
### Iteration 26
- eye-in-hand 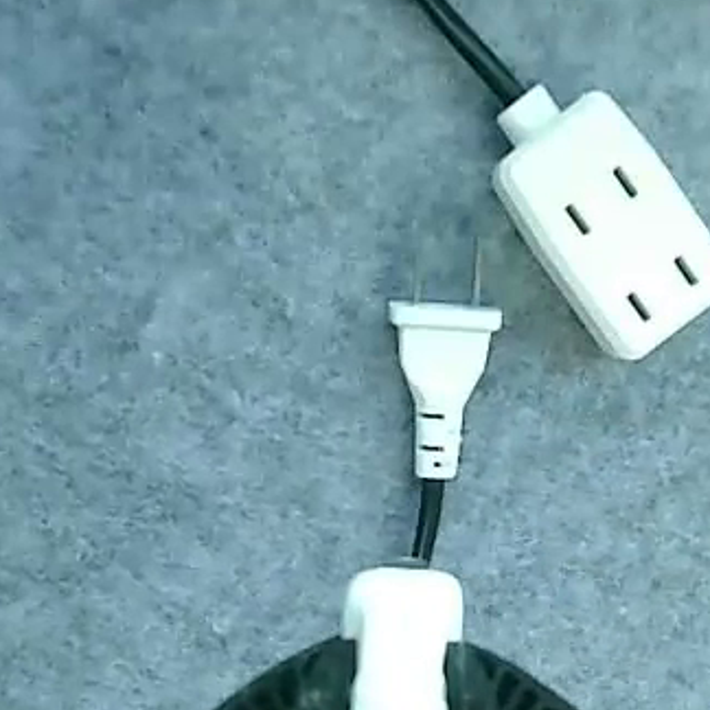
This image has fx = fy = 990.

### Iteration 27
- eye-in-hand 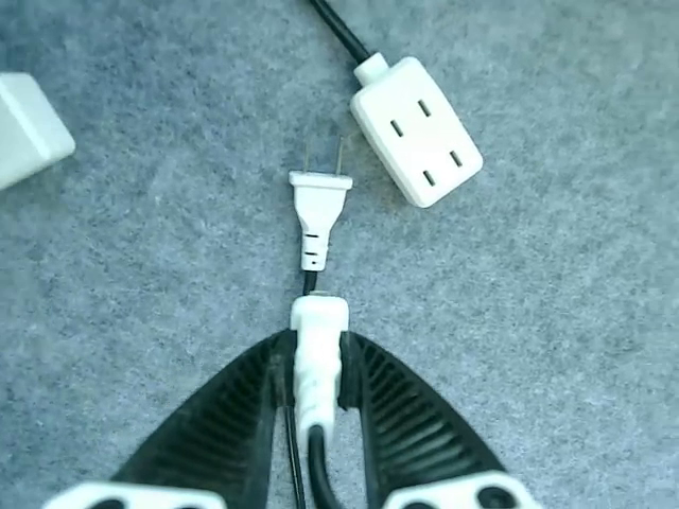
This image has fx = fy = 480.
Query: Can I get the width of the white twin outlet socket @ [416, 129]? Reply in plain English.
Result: I'd estimate 3.1 centimeters.
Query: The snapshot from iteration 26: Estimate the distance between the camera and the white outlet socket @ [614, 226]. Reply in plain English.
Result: That's 20.2 centimeters.
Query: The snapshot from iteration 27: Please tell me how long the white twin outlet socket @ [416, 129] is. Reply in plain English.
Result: 5.0 centimeters, roughly.
